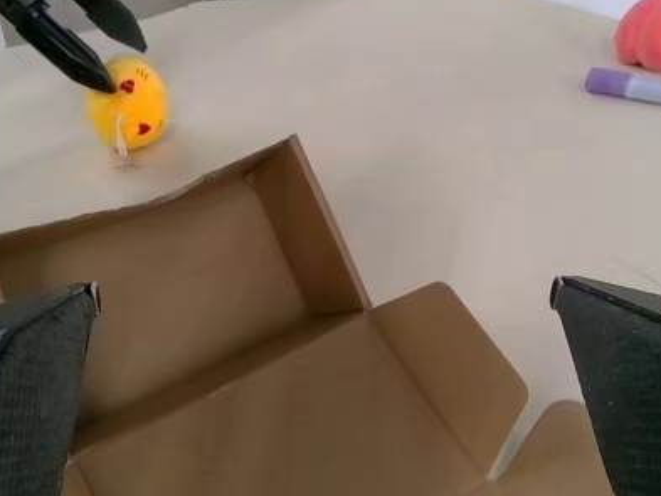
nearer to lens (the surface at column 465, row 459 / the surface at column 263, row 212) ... The surface at column 465, row 459
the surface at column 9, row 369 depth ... 7.0 cm
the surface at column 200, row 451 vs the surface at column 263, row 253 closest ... The surface at column 200, row 451
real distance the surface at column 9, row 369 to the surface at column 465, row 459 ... 23.5 cm
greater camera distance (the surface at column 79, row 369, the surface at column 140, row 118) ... The surface at column 140, row 118
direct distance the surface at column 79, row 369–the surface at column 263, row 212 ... 23.1 cm
